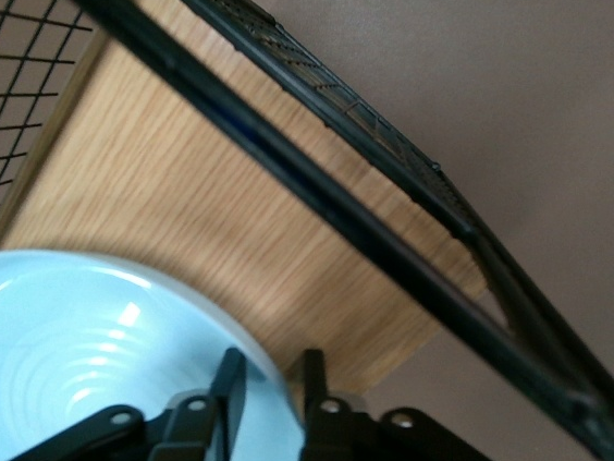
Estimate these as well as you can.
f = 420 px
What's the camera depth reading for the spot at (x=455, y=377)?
33.1 cm.

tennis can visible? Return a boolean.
False

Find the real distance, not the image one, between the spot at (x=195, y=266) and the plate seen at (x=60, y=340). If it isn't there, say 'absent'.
6.1 cm.

